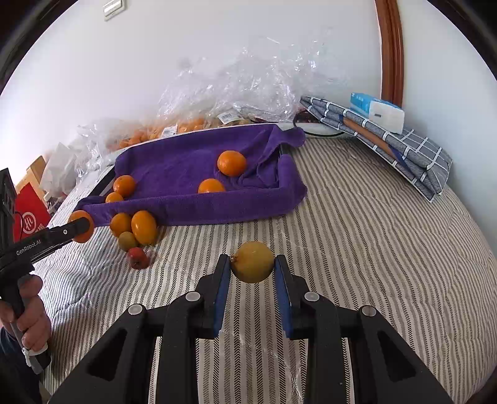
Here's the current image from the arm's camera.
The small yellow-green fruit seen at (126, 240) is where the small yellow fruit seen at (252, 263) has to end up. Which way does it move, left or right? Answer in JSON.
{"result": "left"}
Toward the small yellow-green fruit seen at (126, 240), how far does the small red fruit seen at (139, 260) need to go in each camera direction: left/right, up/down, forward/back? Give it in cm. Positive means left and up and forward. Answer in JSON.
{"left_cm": 2.8, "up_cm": 1.7, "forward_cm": 1.6}
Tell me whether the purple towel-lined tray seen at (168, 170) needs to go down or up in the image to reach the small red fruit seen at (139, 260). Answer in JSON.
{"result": "down"}
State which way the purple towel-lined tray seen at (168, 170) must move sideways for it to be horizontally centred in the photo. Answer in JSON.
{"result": "right"}
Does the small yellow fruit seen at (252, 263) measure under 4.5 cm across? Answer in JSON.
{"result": true}
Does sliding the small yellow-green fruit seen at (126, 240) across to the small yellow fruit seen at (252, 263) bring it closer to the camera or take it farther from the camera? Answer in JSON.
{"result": "closer"}
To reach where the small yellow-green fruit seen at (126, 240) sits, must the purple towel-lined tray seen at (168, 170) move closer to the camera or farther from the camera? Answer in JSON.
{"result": "closer"}
